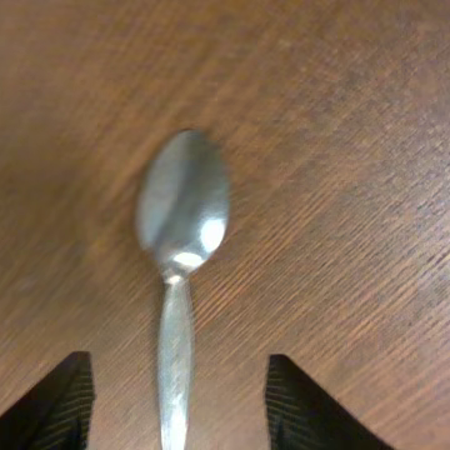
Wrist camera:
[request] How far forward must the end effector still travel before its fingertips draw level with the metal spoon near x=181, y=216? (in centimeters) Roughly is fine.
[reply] approx. 5 cm
